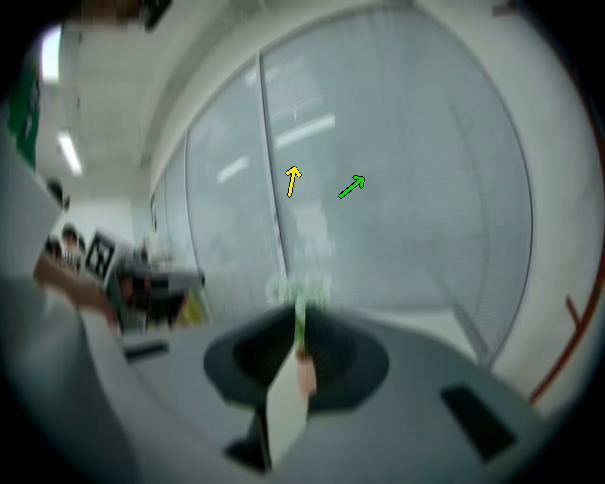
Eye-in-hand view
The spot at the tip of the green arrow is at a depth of 18.5 inches.
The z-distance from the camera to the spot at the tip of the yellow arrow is 23.3 inches.
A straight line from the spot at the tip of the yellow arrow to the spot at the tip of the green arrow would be 11.5 inches long.
